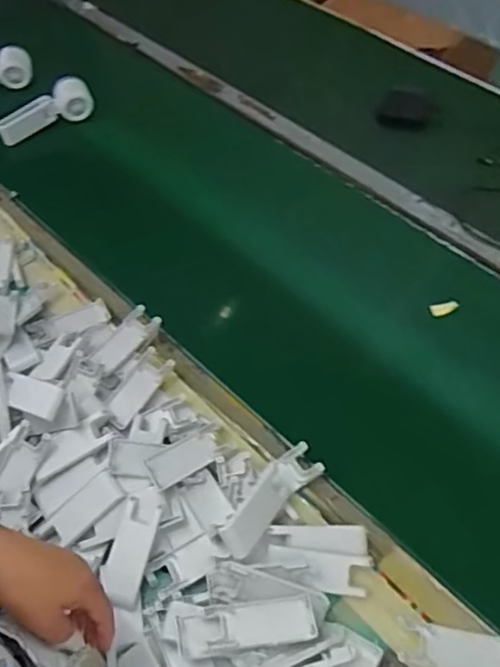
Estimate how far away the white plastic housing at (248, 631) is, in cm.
57.2
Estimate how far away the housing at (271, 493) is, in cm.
64.5
